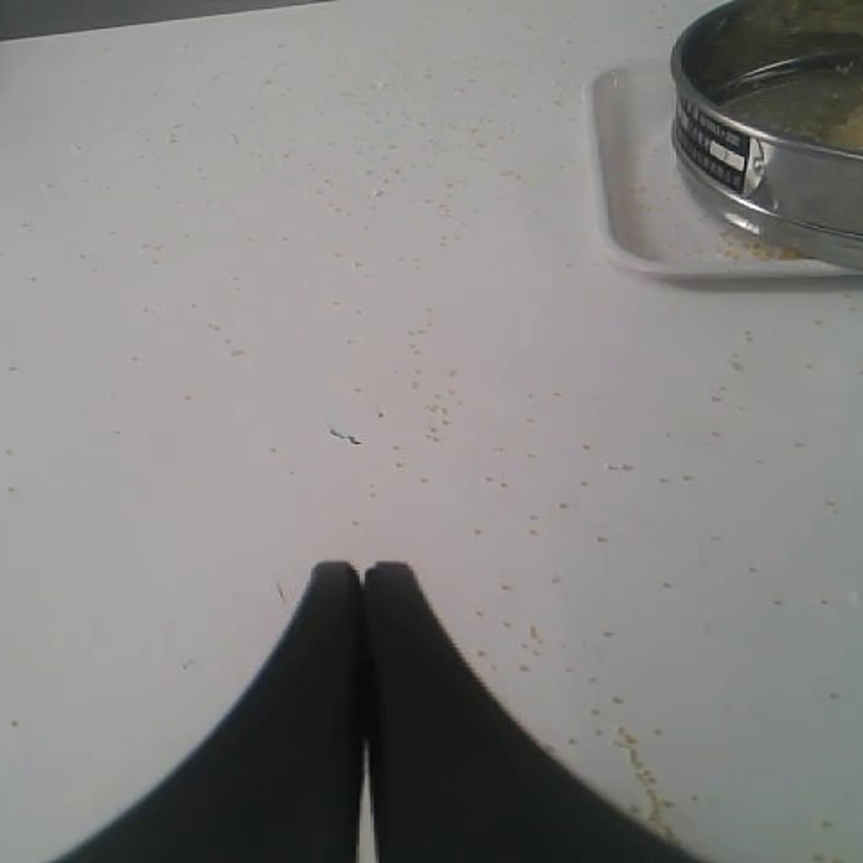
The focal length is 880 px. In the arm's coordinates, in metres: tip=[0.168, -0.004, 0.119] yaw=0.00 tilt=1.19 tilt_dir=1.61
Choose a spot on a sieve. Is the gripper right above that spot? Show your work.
Sieve: pixel (808, 153)
Spot straight below the gripper: below the image
Offset right in the image ≈ 0.164 m
Offset up in the image ≈ 0.240 m
Image right, in the arm's axes = (cos(yaw), sin(yaw)) = (cos(0.00), sin(0.00)) = (1.000, 0.000)
Image up, in the arm's axes = (-sin(yaw), cos(yaw)) = (0.000, 1.000)
Move = offset right × image right + offset up × image up = 0.164 × (1.000, 0.000) + 0.240 × (0.000, 1.000) = (0.164, 0.240) m
Target = tip + move = (0.168, -0.004) + (0.164, 0.240) = (0.332, 0.236) m
Length of the move = √(0.164² + 0.240²) = 0.291 m
Lined up (within 0.02 m)? 0.291 ≥ 0.02, so no
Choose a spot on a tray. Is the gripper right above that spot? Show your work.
Tray: pixel (639, 225)
Spot straight below the gripper: below the image
Offset right in the image ≈ 0.121 m
Offset up in the image ≈ 0.286 m
Image right, in the arm's axes = (cos(yaw), sin(yaw)) = (cos(0.00), sin(0.00)) = (1.000, 0.000)
Image up, in the arm's axes = (-sin(yaw), cos(yaw)) = (0.000, 1.000)
Move = offset right × image right + offset up × image up = 0.121 × (1.000, 0.000) + 0.286 × (0.000, 1.000) = (0.121, 0.286) m
Target = tip + move = (0.168, -0.004) + (0.121, 0.286) = (0.289, 0.282) m
Length of the move = √(0.121² + 0.286²) = 0.311 m
Lined up (within 0.02 m)? 0.311 ≥ 0.02, so no
